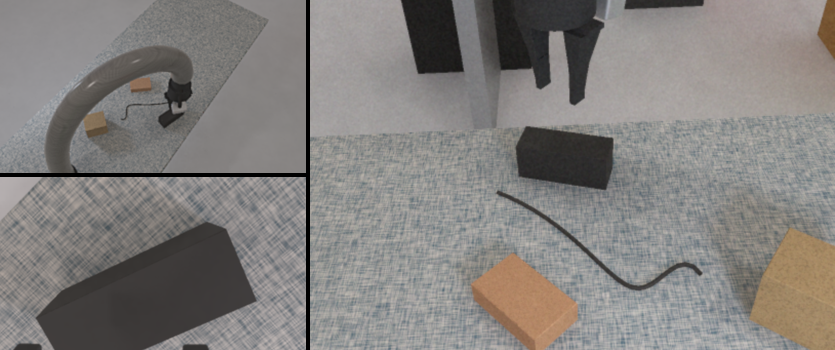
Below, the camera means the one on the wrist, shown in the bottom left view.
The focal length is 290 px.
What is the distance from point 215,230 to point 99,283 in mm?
66

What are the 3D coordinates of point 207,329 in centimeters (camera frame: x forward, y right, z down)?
(19.9, 3.7, 4.5)

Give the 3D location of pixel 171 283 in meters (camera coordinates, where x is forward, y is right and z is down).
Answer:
(0.143, 0.009, 0.010)

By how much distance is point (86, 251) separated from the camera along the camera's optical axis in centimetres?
18.6

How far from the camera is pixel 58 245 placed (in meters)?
0.185

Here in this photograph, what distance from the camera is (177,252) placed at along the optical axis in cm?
14.0

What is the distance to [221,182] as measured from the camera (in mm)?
179

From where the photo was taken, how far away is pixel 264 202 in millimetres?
182

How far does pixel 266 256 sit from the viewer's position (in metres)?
0.189

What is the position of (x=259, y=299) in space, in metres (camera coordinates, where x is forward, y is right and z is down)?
(0.195, 0.071, 0.024)

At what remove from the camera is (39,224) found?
0.182 metres

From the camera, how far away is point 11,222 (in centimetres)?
18.1

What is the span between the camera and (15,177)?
0.878 m
